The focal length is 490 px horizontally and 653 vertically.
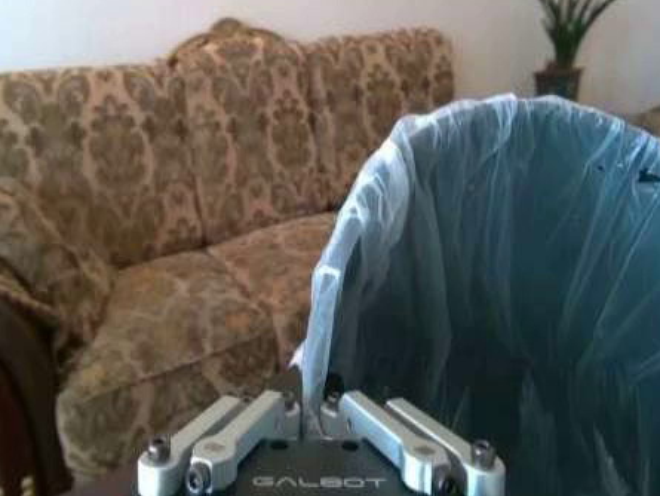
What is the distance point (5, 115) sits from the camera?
1388 millimetres

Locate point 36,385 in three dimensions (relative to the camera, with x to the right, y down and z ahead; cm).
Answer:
(-66.0, 23.2, 101.8)

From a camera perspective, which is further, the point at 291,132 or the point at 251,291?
the point at 291,132

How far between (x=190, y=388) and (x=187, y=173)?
29.48 inches

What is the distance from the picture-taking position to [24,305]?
1.008m

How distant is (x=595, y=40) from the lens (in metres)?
3.388

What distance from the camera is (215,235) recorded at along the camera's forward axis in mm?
1751

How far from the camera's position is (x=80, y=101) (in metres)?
1.505

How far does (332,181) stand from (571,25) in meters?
1.715

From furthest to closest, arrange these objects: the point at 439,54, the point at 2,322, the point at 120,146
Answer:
the point at 439,54
the point at 120,146
the point at 2,322

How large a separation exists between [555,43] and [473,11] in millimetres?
506

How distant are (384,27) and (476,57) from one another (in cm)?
68.0

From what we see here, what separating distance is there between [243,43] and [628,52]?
2.659 meters

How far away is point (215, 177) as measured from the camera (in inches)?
69.18

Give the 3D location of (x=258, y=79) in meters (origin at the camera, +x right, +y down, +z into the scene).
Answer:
(-0.283, -0.495, 1.843)

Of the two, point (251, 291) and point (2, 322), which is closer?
point (2, 322)

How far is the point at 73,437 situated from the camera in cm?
103.2

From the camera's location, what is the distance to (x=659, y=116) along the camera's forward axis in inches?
69.74

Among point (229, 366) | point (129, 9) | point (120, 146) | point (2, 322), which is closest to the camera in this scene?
point (2, 322)

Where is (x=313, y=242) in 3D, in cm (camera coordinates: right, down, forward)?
(-6.1, -1.5, 162.1)

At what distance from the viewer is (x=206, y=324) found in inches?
47.69

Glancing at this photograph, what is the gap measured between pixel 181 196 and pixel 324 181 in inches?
23.51

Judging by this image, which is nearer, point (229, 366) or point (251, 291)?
point (229, 366)
